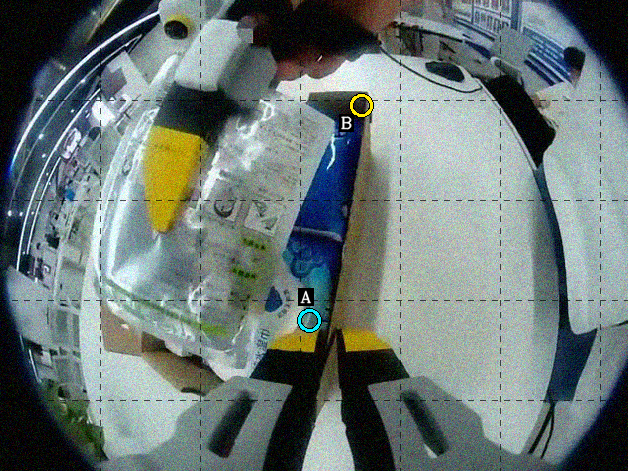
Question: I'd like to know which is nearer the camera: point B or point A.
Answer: point A

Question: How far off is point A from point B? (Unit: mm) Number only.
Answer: 201

